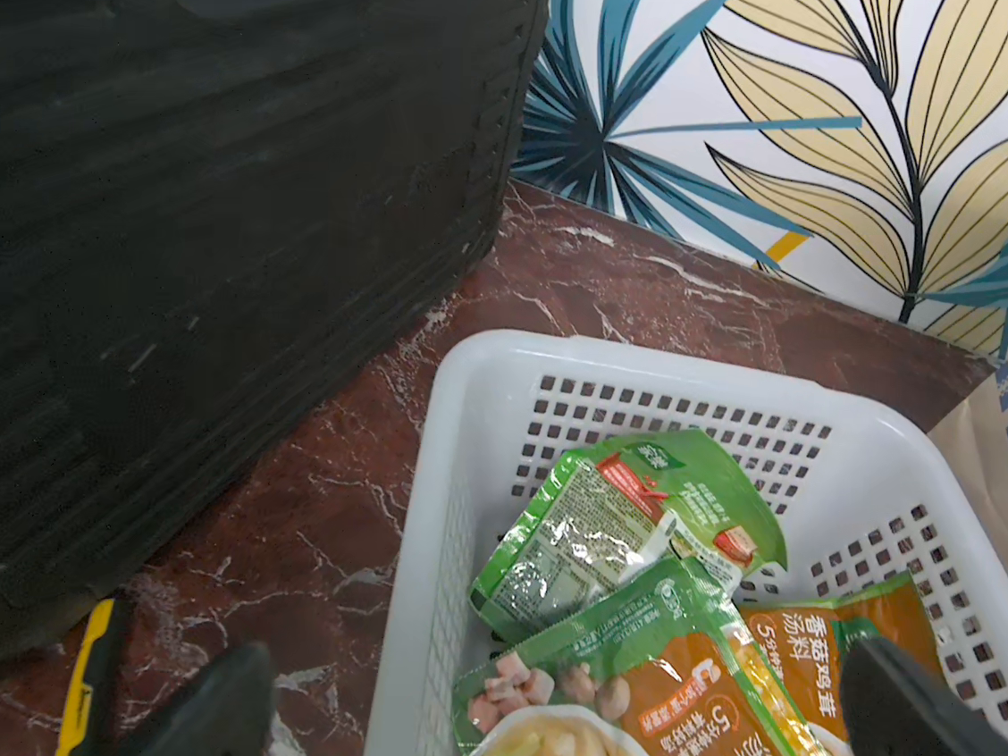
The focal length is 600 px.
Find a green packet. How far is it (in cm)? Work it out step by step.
Pixel: (637, 499)
Edge pixels: (492, 554), (762, 498)
Size in pixels = √((762 - 492)² + (554 - 498)²) = 276 px
Physical size ≈ 14.5 cm
Distance from the camera = focal length · physical size / size in pixels = 600 · 14.5 / 276 = 31.5 cm
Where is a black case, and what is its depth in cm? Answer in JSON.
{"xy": [113, 122], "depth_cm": 15.7}
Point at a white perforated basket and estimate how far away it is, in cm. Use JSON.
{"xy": [857, 484], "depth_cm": 33.1}
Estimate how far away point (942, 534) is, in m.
0.291
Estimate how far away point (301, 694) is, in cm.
26.1
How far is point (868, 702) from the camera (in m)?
0.088
